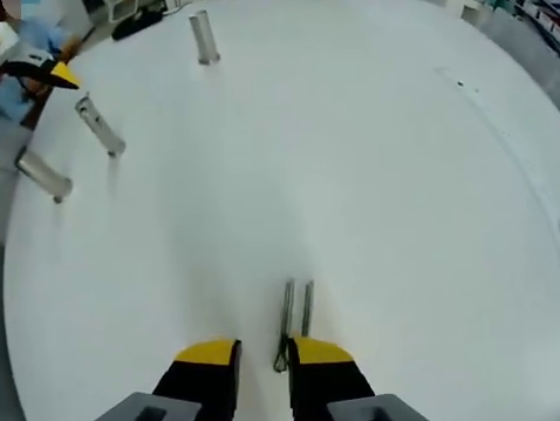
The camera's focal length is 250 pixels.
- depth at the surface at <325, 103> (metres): 0.203
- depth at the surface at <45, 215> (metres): 0.159
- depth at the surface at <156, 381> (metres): 0.108
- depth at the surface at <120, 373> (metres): 0.107
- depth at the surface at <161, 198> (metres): 0.162
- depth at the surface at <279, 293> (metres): 0.134
